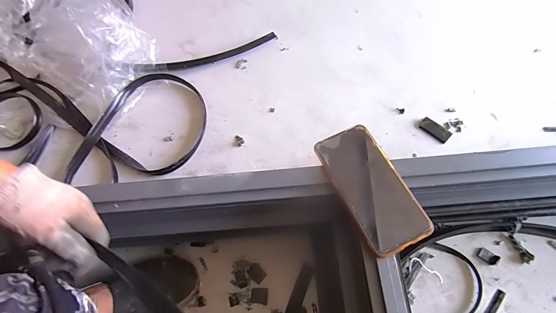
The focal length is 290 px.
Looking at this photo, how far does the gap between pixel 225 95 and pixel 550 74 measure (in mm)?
800

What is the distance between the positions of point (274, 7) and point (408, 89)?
45.6 cm

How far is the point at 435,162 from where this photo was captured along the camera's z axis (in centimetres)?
37.4

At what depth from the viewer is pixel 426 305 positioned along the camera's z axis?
1.676 feet

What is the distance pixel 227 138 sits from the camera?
0.667 m

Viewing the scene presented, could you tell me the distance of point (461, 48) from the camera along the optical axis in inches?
30.04

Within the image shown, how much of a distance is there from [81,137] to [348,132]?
0.623m

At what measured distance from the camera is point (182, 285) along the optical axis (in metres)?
0.527

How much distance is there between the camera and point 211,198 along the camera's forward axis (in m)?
0.379

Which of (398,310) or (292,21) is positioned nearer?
(398,310)

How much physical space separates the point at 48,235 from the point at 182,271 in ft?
0.939

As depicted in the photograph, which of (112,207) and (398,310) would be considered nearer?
(398,310)

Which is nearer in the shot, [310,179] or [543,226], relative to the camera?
[310,179]

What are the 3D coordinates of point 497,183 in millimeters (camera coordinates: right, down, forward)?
(289, 36, 386)

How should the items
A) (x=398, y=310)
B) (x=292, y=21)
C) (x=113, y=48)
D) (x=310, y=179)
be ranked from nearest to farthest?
1. (x=398, y=310)
2. (x=310, y=179)
3. (x=113, y=48)
4. (x=292, y=21)

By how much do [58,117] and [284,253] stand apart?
0.623 metres

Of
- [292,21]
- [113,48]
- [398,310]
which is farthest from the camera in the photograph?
[292,21]

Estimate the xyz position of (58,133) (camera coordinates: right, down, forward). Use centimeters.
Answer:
(-52.4, -5.4, 69.9)

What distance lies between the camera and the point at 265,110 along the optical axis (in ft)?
2.304

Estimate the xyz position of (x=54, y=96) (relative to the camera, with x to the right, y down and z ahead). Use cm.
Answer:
(-54.6, -14.6, 71.4)

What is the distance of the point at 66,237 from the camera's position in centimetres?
29.8

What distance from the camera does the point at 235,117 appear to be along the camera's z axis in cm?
69.0

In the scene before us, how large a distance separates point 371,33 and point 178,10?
54.9cm
